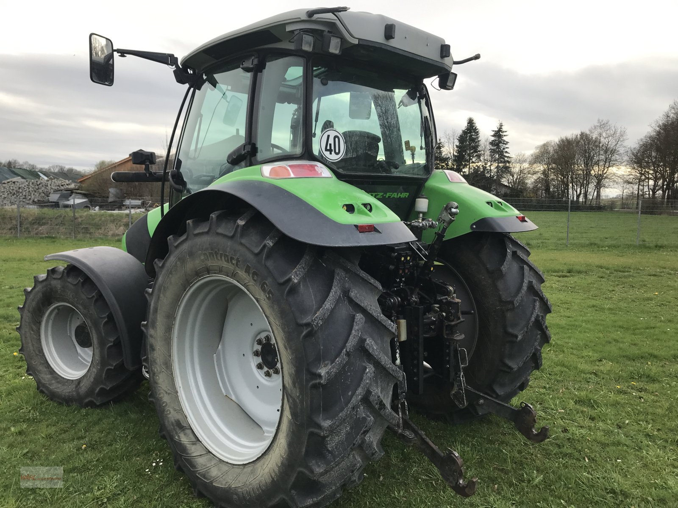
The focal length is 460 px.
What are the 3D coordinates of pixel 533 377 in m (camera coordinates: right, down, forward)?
(1.75, 1.12, 4.16)

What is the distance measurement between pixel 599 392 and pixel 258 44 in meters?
3.70

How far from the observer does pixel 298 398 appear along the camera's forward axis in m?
1.90

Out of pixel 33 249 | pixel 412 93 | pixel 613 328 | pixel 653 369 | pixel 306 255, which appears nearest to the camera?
pixel 306 255

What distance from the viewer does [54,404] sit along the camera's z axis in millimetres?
3439

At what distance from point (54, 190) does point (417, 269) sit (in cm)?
3950

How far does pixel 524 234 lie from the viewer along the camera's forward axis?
1633cm

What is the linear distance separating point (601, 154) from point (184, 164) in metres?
53.2

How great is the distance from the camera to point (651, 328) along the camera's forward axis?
577 centimetres

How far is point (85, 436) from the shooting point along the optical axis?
300cm

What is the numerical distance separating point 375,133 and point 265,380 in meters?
1.57

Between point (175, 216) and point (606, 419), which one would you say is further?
point (606, 419)

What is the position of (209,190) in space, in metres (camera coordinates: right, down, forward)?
(-0.64, -0.32, 2.29)

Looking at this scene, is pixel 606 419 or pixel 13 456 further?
pixel 606 419

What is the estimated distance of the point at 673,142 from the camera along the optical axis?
116 feet

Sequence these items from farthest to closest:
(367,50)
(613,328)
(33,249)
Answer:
1. (33,249)
2. (613,328)
3. (367,50)

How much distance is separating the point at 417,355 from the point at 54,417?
2.59 metres

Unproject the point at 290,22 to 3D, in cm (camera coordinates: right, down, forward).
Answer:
(-25, -119, 237)

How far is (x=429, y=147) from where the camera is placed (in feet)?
10.5

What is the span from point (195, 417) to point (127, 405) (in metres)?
1.17

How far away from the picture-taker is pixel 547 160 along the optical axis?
161 feet

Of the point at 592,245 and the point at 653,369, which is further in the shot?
the point at 592,245

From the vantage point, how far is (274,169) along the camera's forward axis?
223 cm
